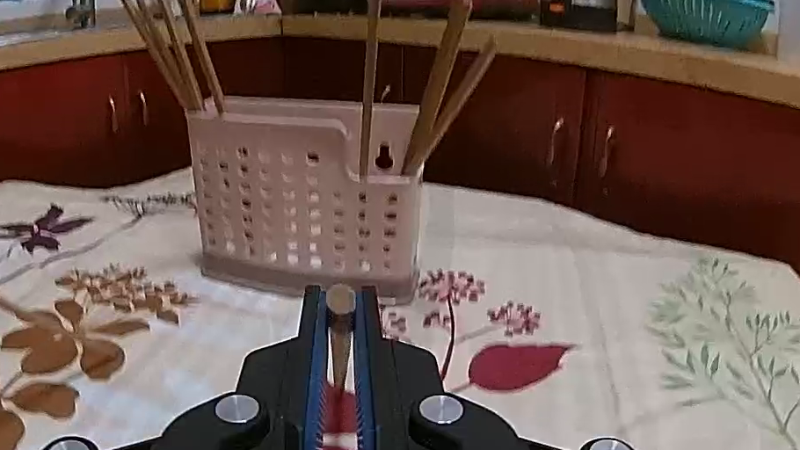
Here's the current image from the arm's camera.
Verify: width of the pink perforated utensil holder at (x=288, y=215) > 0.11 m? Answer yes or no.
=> yes
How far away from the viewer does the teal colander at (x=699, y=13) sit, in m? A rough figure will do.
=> The depth is 0.78 m.
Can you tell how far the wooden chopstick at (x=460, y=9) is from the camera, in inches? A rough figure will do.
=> It's roughly 12 in from the lens.
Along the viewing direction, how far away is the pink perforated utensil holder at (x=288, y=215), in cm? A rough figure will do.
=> Roughly 41 cm from the viewpoint.
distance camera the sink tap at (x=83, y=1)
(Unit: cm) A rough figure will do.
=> The sink tap at (x=83, y=1) sits about 127 cm away.
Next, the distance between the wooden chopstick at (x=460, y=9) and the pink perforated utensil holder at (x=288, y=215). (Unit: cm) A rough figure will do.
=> It comes to 20 cm.
